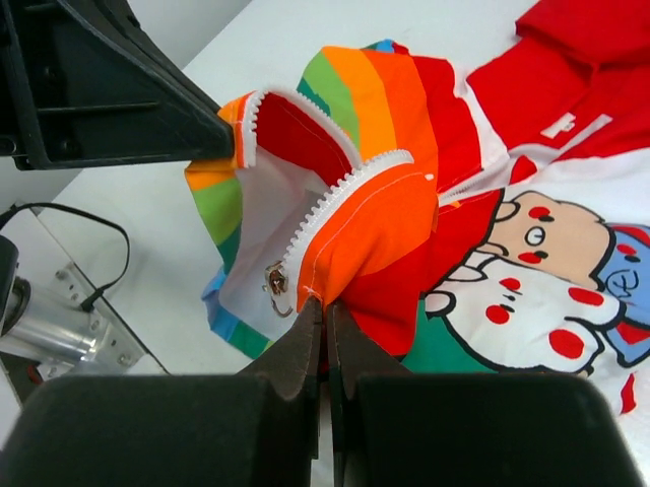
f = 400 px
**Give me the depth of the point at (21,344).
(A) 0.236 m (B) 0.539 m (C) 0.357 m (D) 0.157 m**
C

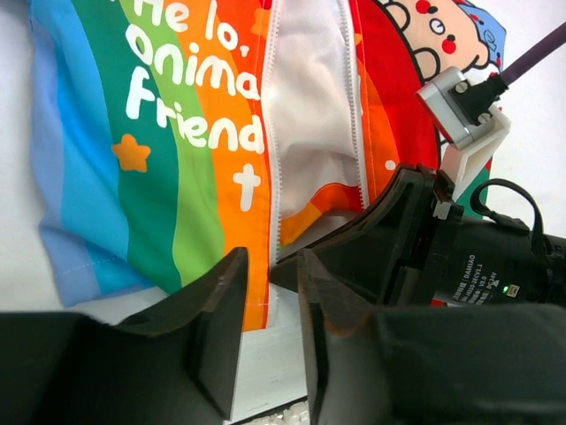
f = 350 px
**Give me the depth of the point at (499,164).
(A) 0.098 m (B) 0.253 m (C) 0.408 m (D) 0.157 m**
C

